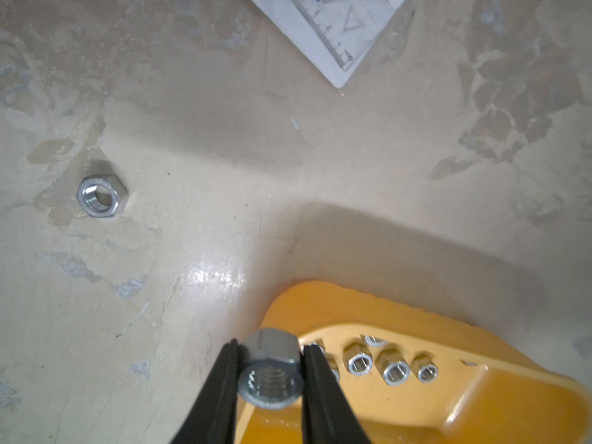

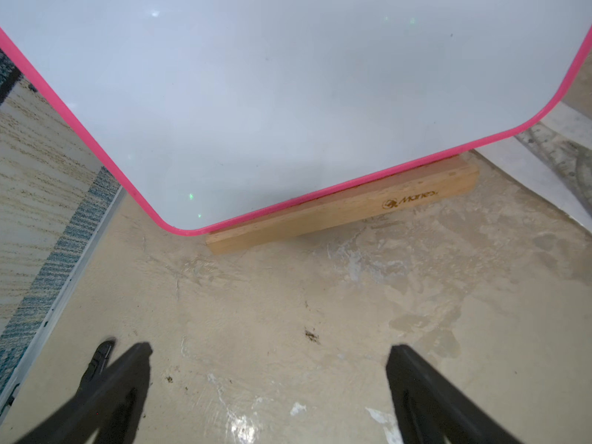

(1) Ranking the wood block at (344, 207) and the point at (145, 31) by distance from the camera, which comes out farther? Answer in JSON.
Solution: {"answer": "wood block at (344, 207)"}
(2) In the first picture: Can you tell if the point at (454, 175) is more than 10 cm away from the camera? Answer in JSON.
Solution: {"answer": true}
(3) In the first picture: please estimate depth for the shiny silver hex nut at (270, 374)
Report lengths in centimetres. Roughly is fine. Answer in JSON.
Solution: {"answer_cm": 9}
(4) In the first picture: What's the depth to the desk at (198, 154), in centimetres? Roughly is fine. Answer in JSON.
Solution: {"answer_cm": 15}
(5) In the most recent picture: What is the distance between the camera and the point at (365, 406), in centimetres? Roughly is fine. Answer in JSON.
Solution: {"answer_cm": 19}
